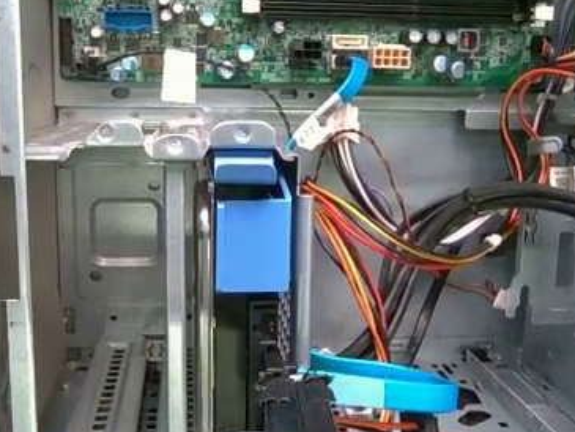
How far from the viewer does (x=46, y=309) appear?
273 mm

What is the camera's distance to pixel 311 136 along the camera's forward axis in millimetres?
260

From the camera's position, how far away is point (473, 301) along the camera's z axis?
35.8 centimetres

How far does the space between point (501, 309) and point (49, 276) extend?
0.787 feet

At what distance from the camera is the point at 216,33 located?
28.9cm

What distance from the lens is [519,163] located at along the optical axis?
315 mm

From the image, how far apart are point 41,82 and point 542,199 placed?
0.721 ft

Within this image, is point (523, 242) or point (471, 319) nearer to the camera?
point (523, 242)

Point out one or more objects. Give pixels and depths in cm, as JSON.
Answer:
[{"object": "disk", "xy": [252, 248], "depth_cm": 17.3}]

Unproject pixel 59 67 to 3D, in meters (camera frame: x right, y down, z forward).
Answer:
(-0.108, -0.070, 0.285)

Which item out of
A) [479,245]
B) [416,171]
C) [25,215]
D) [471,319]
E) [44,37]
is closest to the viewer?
[25,215]

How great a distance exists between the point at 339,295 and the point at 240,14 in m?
0.156

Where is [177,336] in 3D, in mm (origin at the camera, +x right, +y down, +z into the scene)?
(-32, 34, 179)

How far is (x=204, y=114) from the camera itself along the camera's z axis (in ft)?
0.996

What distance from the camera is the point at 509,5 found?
307 mm

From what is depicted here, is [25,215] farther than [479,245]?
No

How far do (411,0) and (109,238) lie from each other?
0.192 meters

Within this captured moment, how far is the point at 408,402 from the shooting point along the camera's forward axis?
0.603ft
